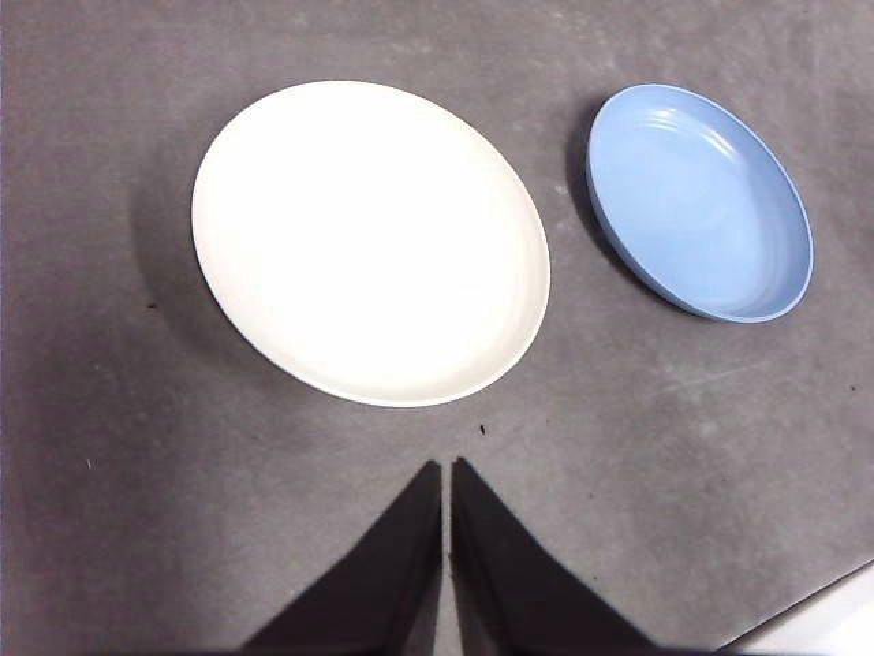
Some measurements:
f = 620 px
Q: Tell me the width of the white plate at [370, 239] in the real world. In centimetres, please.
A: Roughly 20.2 centimetres.
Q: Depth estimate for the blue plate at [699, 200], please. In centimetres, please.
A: 48.8 centimetres or so.
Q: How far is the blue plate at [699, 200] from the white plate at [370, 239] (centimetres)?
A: Roughly 27.5 centimetres.
